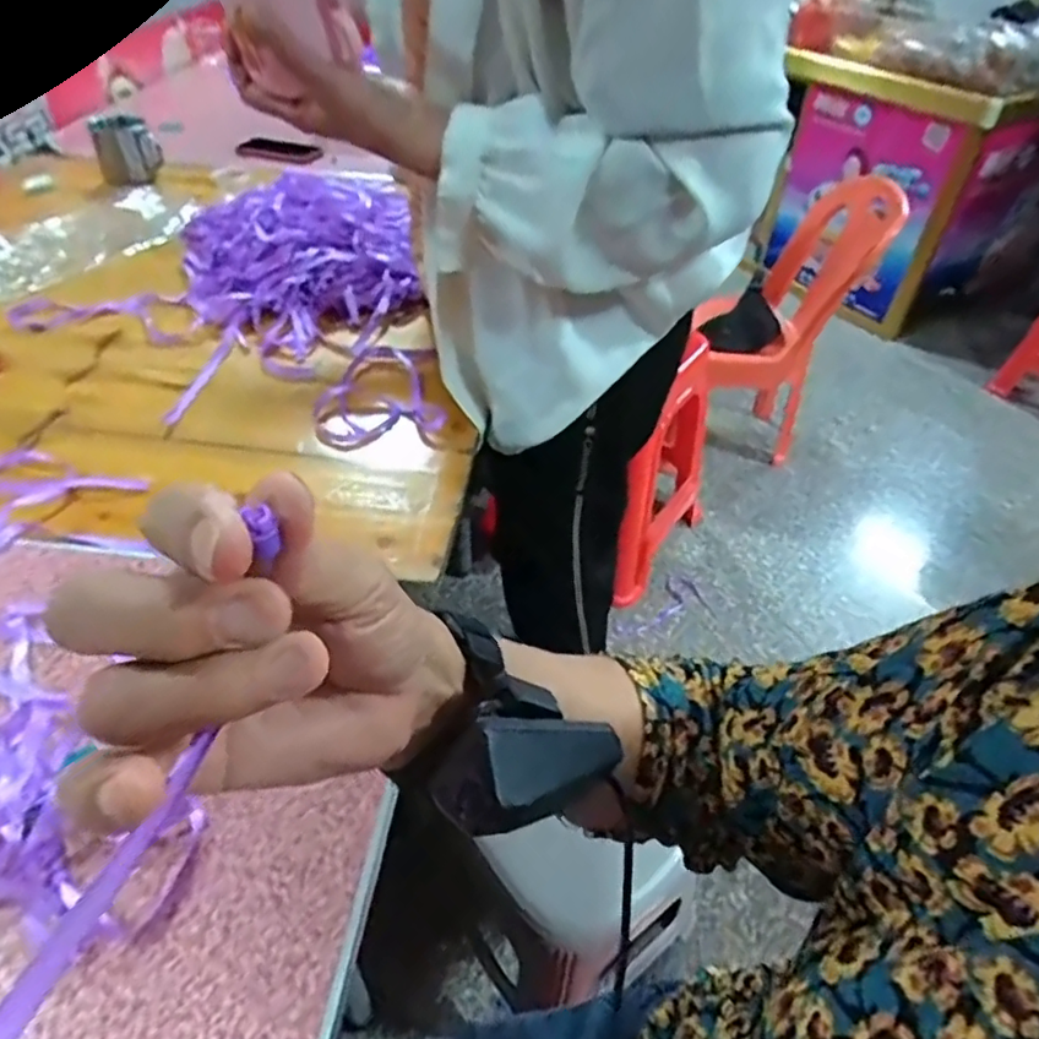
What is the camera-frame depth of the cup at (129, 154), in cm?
109.2
